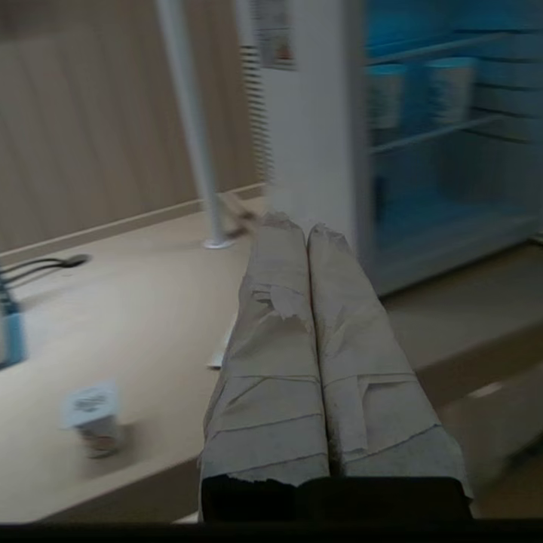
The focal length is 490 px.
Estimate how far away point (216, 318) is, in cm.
75.9
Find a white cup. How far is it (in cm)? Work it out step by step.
Position in the image: (449, 70)
Edge pixels: (450, 57), (450, 124)
Size in pixels = 124 − 57 = 67 px
Actual size ≈ 9.7 cm
Depth = focal length × actual size / size in pixels = 490 × 9.7 / 67 = 70.9 cm
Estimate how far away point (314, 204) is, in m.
0.74
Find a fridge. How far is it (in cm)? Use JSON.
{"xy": [443, 185], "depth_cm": 93.3}
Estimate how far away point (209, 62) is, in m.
1.03
